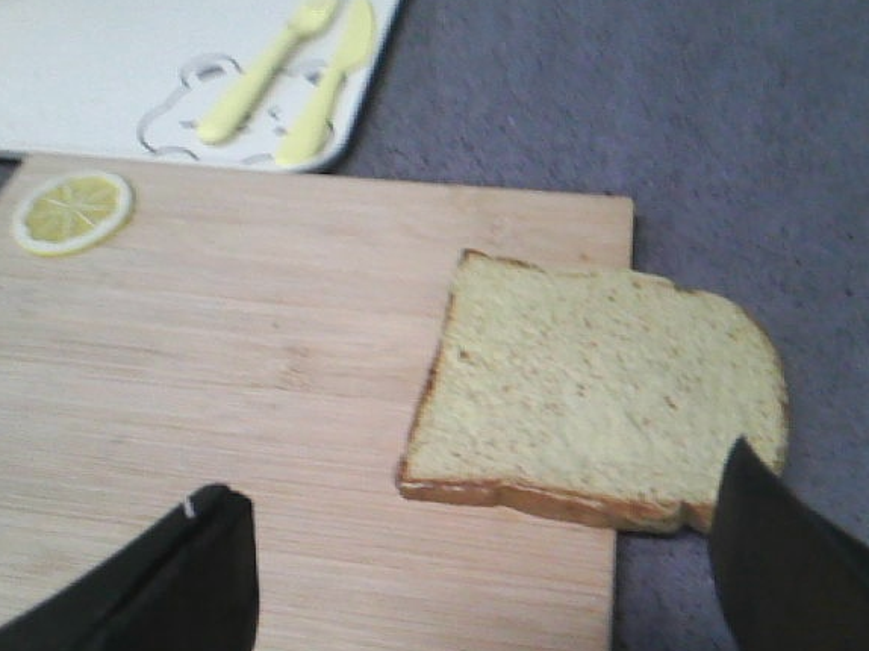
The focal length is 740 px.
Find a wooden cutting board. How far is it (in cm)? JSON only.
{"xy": [242, 341], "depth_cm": 33.7}
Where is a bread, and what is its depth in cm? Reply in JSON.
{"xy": [592, 397], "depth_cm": 29.6}
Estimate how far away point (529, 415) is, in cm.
29.3
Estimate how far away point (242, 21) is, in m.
0.494
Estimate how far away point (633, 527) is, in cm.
27.8
